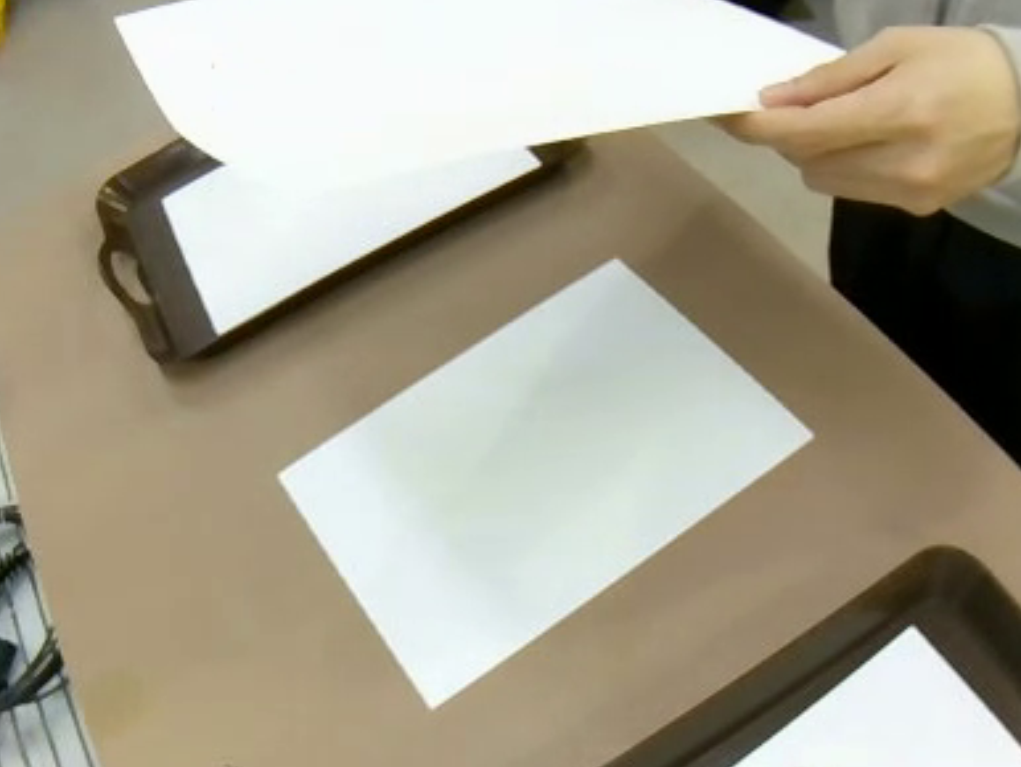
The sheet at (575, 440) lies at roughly 62 centimetres from the camera.
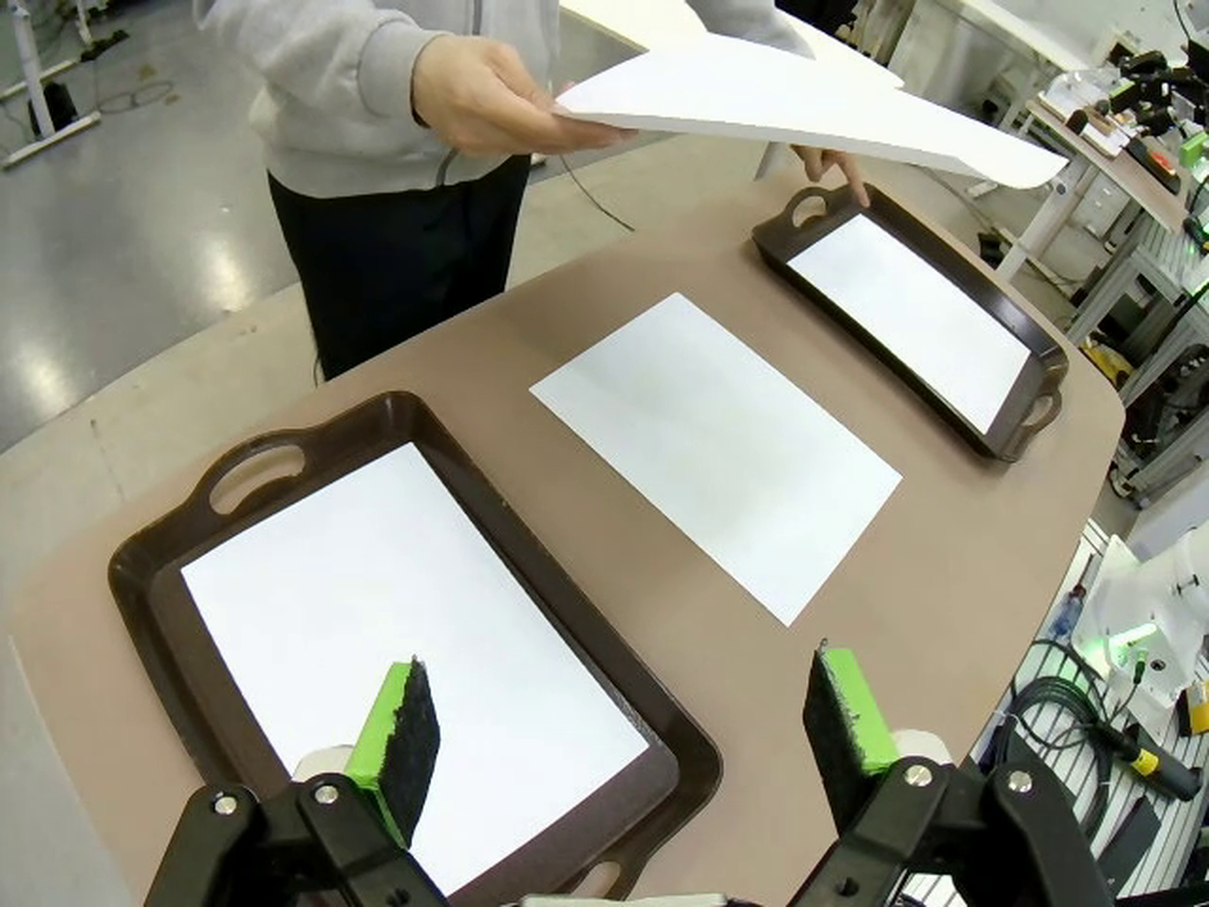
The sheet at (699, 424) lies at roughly 60 centimetres from the camera.
